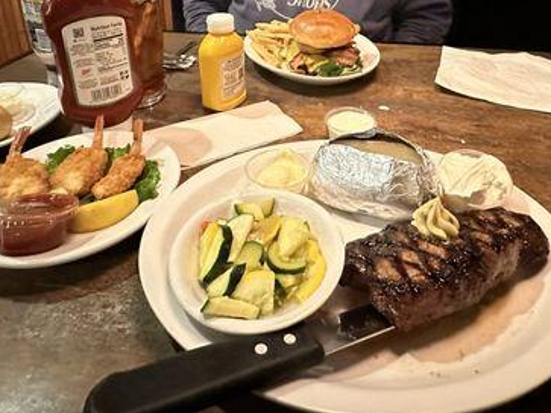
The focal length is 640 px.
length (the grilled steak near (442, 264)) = 0.147 m.
